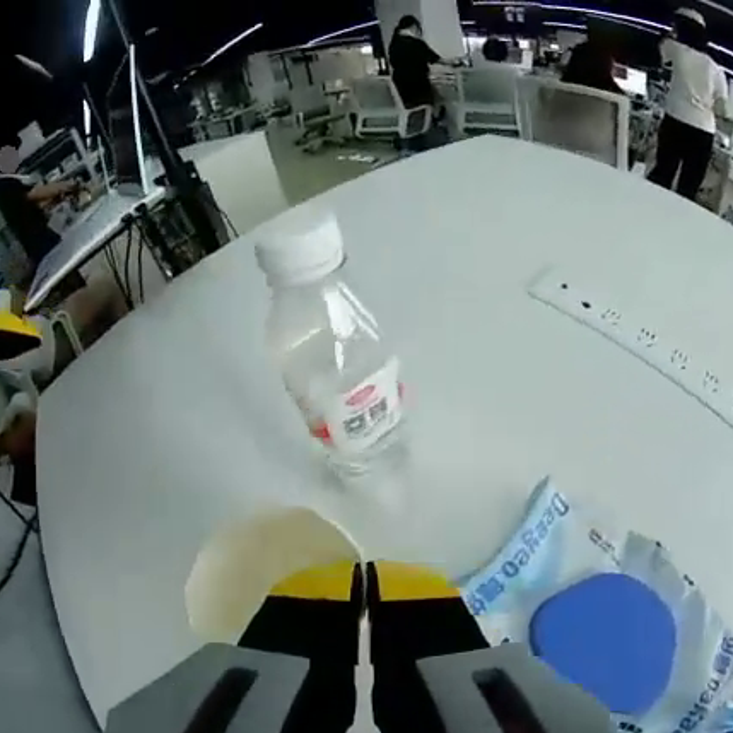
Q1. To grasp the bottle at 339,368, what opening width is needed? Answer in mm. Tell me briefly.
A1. Maybe 45 mm.

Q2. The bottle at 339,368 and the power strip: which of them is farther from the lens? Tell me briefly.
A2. The power strip is further.

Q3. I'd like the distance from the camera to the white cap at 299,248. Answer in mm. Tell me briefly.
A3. About 115 mm from the camera.

